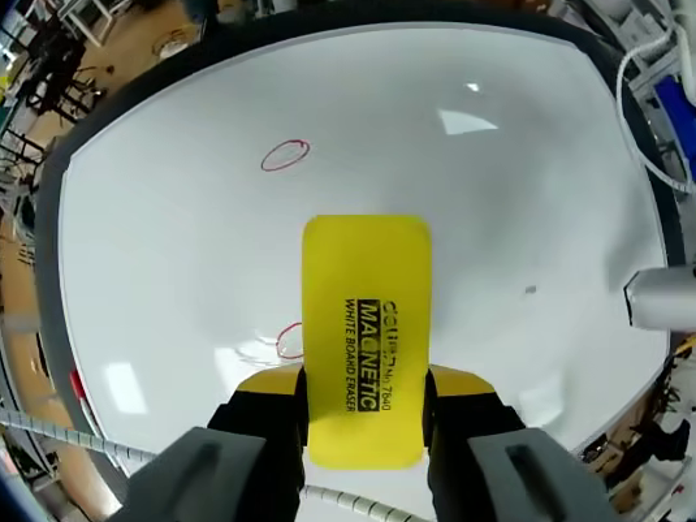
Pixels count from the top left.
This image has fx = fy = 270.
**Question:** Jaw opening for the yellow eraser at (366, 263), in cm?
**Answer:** 4.5 centimeters

